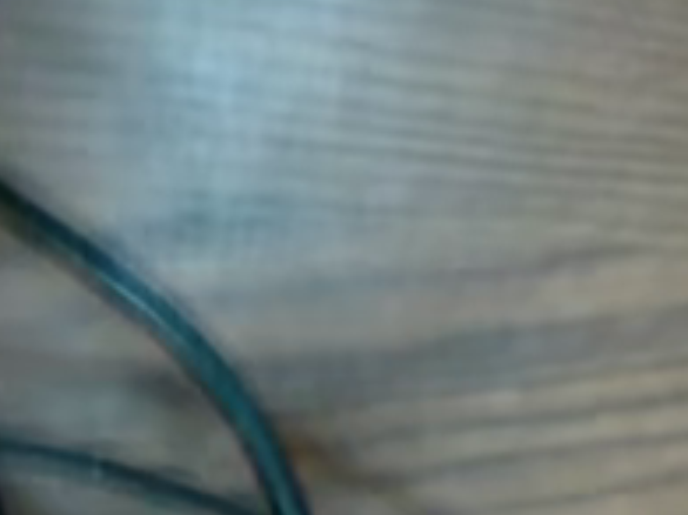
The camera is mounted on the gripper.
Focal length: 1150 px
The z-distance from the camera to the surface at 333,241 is 20.3 centimetres.
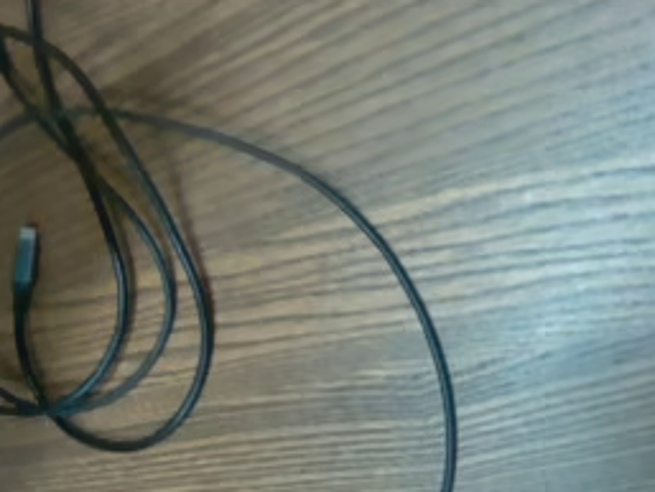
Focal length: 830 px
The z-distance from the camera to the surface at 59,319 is 42.8 centimetres.
